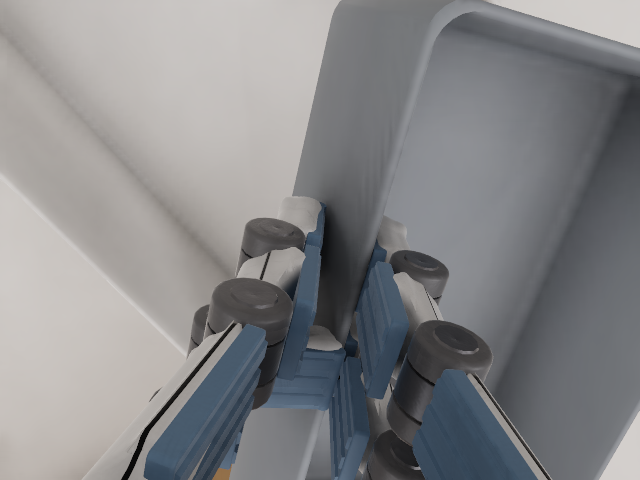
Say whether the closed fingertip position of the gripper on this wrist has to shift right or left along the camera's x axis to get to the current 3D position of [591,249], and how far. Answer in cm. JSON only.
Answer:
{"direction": "right", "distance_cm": 11.1}

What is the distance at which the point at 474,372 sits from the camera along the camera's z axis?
91mm

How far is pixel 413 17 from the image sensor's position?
0.117 metres

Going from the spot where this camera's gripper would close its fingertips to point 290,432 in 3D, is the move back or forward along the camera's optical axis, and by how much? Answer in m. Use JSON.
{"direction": "forward", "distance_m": 0.019}

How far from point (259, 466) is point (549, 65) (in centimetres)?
18.6

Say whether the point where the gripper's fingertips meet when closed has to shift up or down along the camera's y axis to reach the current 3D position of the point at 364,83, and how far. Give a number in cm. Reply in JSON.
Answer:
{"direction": "up", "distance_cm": 6.0}

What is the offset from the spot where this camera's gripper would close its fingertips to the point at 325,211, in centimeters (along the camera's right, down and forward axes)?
(0.0, -2.7, 0.7)

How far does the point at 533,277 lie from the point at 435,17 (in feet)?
0.542

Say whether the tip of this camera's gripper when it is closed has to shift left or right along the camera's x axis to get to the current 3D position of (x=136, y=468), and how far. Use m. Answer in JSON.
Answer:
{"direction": "left", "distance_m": 0.023}

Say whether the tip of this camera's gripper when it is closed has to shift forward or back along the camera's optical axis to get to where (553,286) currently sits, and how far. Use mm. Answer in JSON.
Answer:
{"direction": "forward", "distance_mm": 88}

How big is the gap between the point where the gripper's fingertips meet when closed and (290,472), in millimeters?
57

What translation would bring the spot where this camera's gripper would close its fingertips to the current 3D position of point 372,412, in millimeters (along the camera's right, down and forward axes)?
(11, 21, -26)

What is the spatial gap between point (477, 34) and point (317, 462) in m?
0.202

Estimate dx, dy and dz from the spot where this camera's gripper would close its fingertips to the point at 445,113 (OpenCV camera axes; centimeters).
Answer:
(4.5, -6.5, 4.6)

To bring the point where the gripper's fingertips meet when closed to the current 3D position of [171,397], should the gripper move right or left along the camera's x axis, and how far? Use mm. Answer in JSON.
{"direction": "left", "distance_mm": 21}

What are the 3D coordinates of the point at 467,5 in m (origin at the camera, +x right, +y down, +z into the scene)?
(0.031, -0.049, 0.110)

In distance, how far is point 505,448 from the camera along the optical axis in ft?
0.243

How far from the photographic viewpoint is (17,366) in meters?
0.527

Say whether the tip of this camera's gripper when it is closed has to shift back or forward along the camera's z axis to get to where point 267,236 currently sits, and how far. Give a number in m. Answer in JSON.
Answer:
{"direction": "back", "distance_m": 0.028}

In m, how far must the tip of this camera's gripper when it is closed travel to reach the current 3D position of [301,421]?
0.039
